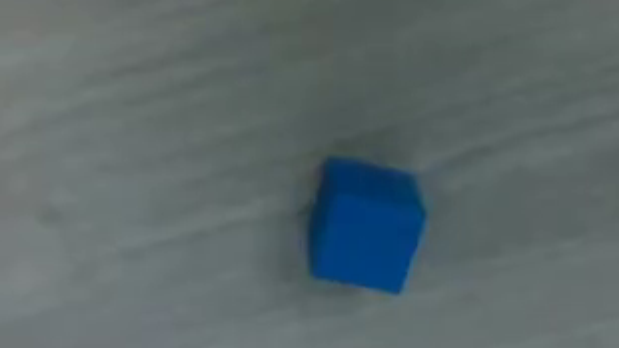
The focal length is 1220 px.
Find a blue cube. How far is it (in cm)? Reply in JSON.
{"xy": [370, 211], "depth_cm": 31.7}
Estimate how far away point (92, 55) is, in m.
0.332
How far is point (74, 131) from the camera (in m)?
0.338
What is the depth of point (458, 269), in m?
0.354
